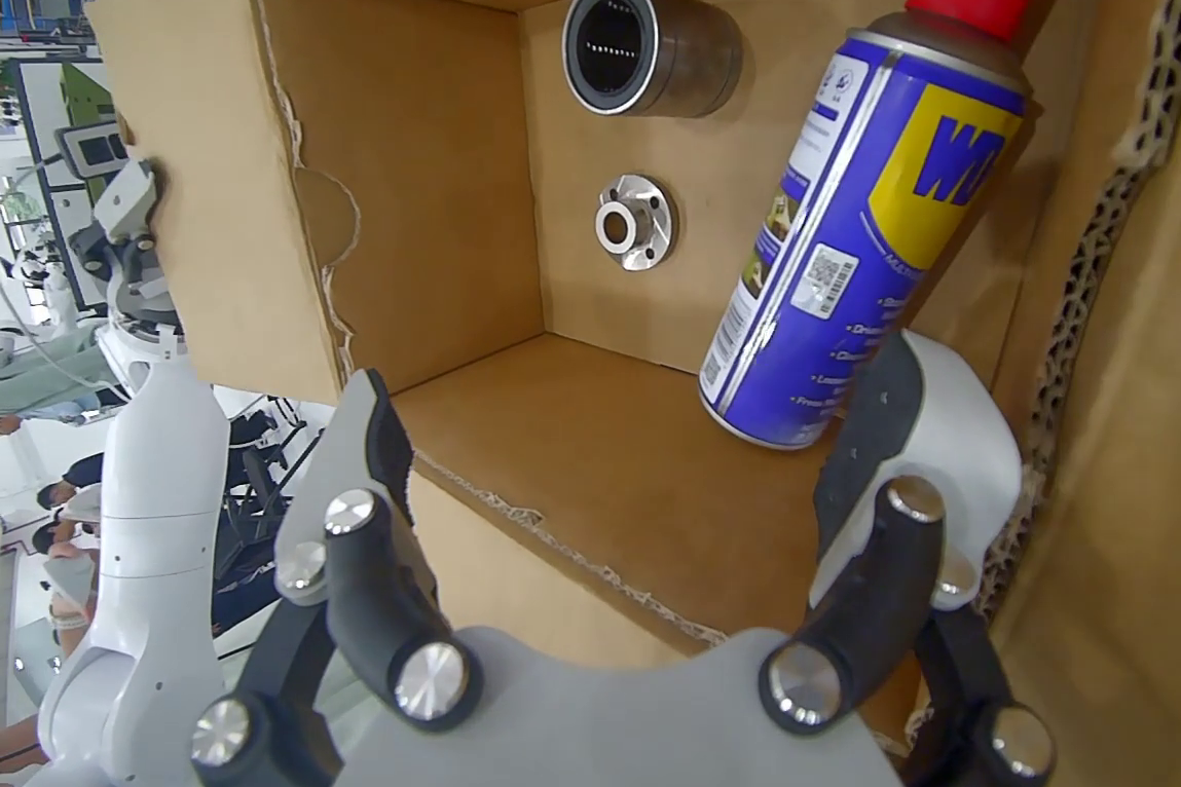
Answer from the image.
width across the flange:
4.3 cm
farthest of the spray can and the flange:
the flange
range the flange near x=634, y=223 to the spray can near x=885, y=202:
12.5 cm
